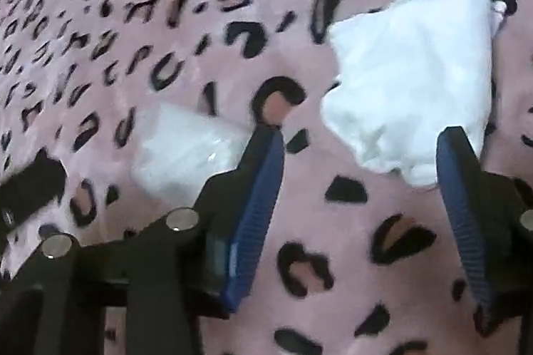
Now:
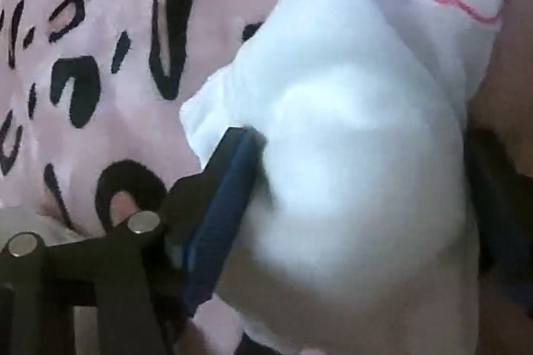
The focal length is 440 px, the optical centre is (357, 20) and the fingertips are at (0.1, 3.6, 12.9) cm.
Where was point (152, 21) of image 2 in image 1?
[314, 6]
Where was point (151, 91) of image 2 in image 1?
[308, 40]
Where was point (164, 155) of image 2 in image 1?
[311, 76]
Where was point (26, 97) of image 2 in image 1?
[195, 42]
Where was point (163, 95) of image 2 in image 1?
[316, 42]
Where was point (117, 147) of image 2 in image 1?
[278, 69]
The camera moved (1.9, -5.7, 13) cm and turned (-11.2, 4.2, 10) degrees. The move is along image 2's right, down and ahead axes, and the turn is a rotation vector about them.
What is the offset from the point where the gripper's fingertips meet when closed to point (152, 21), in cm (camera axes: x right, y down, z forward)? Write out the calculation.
In image 1: (314, 6)
Lens distortion: too large to triangulate
Depth by eye ≈ 14.9 cm
Right of the camera ≈ -7.5 cm
Down from the camera ≈ 0.1 cm
From the fingertips = (right, down, depth) - fingertips = (-7.5, 0.1, 14.9) - (0.1, 3.6, 12.9) = (-7.6, -3.5, 2.0) cm
Between the fingers? no
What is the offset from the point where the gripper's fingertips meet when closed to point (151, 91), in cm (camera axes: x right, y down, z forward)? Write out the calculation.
In image 1: (308, 40)
Lens distortion: large, but it mostly cancels out here
Without the rotation = (308, 40) rotated by (11.2, -4.2, -10) degrees = (271, -35)
Parallax in y = -35 - 91 = -126 px
Pixels from centre = -35 - 20 = -55 px
Depth = (focal length * move down - pixels from centre * move ahead) / parallax = (440 * (-5.7) - (-55) * 13) / (-126) = (-2508 - (-715)) / (-126) = -1793 / (-126) = 14.2 cm
Right of the camera ≈ -7.2 cm
Down from the camera ≈ 2.5 cm
From the fingertips = (right, down, depth) - fingertips = (-7.2, 2.5, 14.2) - (0.1, 3.6, 12.9) = (-7.3, -1.1, 1.3) cm
Between the fingers? no
